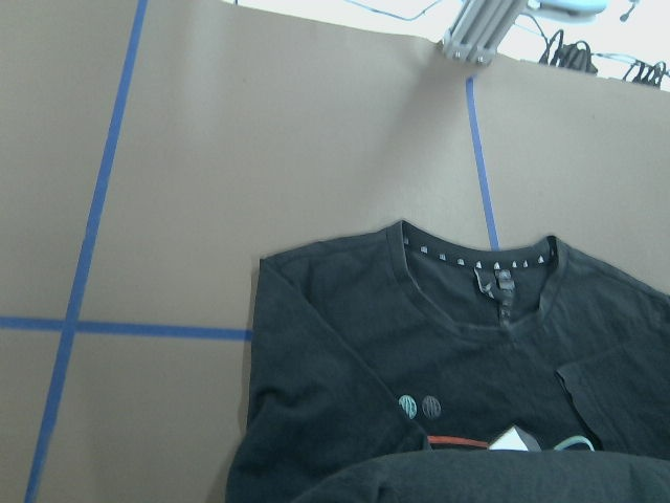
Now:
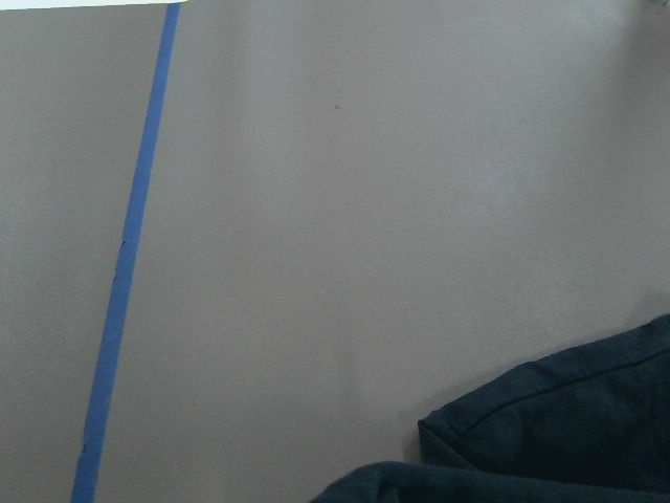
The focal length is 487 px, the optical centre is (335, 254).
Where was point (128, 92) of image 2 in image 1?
[110, 48]
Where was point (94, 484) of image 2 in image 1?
[88, 259]
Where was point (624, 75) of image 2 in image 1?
[411, 98]
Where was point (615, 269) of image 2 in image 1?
[374, 198]
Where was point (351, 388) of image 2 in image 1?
[229, 233]
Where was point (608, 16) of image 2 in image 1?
[414, 61]
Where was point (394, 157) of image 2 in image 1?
[272, 120]
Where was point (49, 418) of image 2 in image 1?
[62, 225]
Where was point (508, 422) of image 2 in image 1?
[302, 255]
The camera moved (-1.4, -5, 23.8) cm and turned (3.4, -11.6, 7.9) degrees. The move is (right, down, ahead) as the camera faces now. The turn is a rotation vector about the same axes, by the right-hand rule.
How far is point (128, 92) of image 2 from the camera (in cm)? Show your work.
Match in image 1: (110, 48)
Lens distortion: small
With the camera's turn undone = (110, 48) rotated by (-3.4, 11.6, -7.9) degrees = (203, 118)
Shift in x = 203 − 128 = 75 px
Pixels from centre = 203 − 335 = -132 px
Depth = (focal length × move right − pixels from centre × move ahead) / shift = (487 × (-1.4) − (-132) × 23.8) / 75 = (-681.8 − (-3141.6)) / 75 = 2459.8 / 75 = 32.8 cm
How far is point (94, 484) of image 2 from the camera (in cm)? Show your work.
Match in image 1: (88, 259)
Lens distortion: small
With the camera's turn undone = (88, 259) rotated by (-3.4, 11.6, -7.9) degrees = (205, 312)
Shift in y = 312 − 484 = -172 px
Pixels from centre = 312 − 254 = 58 px
Depth = (focal length × move down − pixels from centre × move ahead) / shift = (487 × (-5) − 58 × 23.8) / (-172) = (-2435 − 1380.4) / (-172) = -3815.4 / (-172) = 22.2 cm
